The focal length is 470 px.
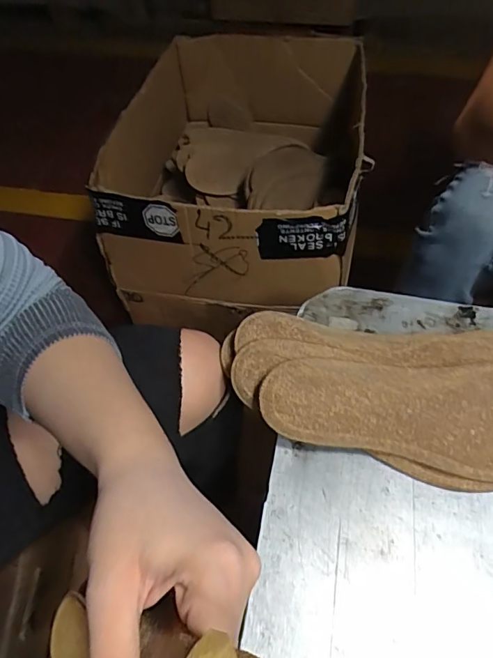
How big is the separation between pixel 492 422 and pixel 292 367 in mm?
155

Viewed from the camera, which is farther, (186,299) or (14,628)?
(186,299)

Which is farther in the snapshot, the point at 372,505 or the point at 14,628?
the point at 14,628

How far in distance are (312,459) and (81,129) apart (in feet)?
4.413

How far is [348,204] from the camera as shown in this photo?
0.604 meters

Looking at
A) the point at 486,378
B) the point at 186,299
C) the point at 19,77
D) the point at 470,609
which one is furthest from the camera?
the point at 19,77

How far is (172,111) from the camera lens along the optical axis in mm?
938

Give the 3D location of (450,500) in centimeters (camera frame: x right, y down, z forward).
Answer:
(15.4, 13.0, 35.3)

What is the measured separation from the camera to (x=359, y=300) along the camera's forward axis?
46.9cm

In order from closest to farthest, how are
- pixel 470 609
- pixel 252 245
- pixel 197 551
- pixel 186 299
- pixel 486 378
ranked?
pixel 197 551 → pixel 470 609 → pixel 486 378 → pixel 252 245 → pixel 186 299

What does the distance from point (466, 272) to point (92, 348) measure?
0.417 meters

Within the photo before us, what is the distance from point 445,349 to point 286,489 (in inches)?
6.89

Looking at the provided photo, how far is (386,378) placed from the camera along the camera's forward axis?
0.366 metres

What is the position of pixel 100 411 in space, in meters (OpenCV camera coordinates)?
(-0.084, 0.047, 0.268)

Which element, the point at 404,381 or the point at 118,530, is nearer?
the point at 118,530

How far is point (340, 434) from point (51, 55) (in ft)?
5.051

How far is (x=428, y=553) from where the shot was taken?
332mm

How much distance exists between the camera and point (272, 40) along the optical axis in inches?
31.72

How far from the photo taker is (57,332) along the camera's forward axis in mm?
325

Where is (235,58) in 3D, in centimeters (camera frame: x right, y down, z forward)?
(-2.2, -54.2, 93.6)

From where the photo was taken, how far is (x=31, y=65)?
4.507 ft

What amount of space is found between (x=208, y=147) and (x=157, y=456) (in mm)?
699

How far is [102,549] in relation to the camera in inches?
7.91
